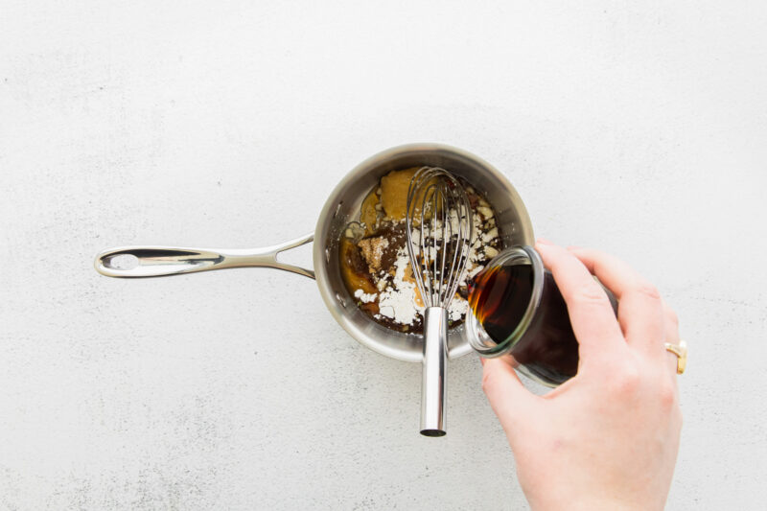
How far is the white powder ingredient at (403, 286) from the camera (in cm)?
58.5
